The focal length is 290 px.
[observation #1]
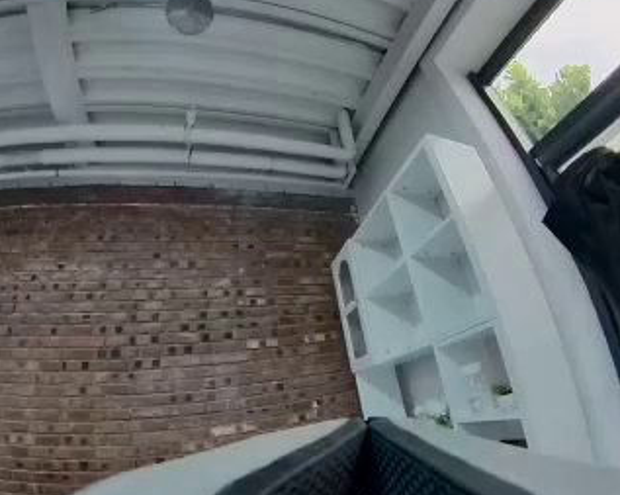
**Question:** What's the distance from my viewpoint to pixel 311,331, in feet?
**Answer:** Approximately 5.3 ft.

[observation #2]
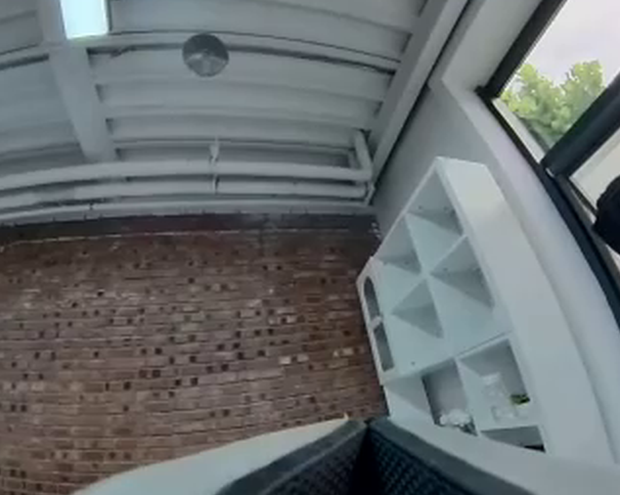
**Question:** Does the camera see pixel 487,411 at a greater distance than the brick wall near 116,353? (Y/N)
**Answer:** N

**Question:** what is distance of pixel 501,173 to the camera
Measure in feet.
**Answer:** 3.4 ft.

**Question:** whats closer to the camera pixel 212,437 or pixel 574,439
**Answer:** The nearer one is pixel 574,439.

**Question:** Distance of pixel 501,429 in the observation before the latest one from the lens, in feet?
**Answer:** Approximately 2.3 ft.

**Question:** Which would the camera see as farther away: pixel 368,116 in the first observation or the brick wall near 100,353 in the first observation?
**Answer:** My answer is pixel 368,116 in the first observation.

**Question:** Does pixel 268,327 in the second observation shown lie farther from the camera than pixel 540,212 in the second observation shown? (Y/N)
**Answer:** Y

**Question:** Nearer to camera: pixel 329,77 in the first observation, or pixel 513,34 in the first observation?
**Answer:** I'd say pixel 513,34 in the first observation.

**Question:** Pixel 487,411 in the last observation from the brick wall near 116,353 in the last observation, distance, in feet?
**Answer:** Around 5.8 ft.

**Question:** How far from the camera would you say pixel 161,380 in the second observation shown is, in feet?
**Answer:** The camera is 4.6 ft from pixel 161,380 in the second observation shown.

